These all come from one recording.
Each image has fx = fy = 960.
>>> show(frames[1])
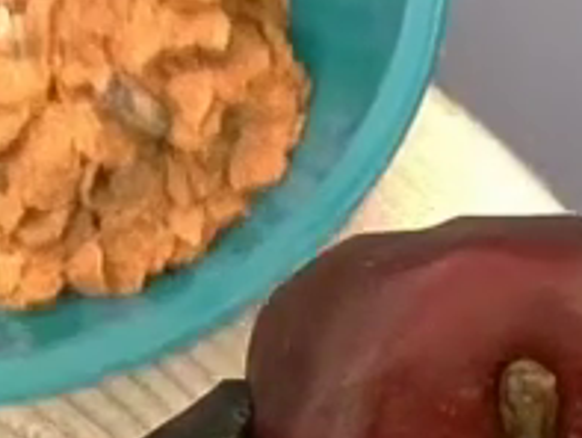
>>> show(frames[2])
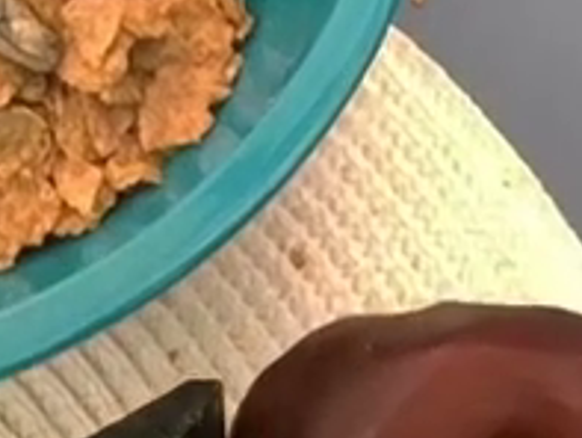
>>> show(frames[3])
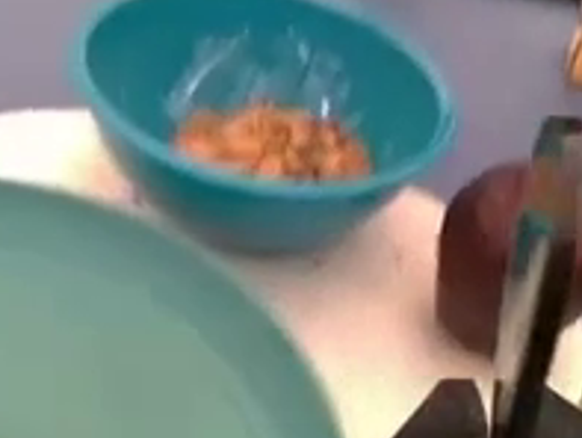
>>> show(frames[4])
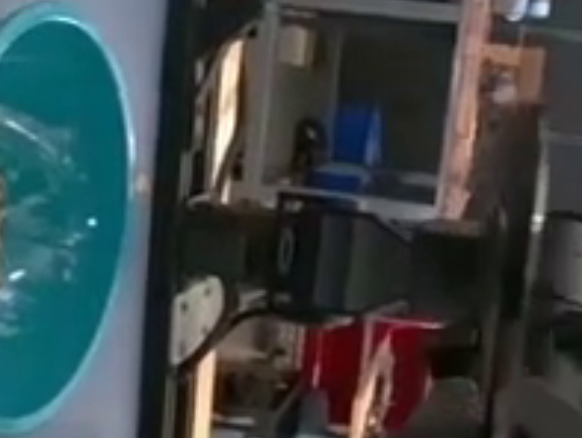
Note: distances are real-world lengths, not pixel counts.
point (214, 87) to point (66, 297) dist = 0.308 meters
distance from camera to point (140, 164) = 0.620 meters
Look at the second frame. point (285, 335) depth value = 0.164 meters
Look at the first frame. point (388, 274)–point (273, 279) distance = 0.051 meters
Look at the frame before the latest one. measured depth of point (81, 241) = 0.343 meters
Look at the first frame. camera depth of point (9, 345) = 0.180 meters
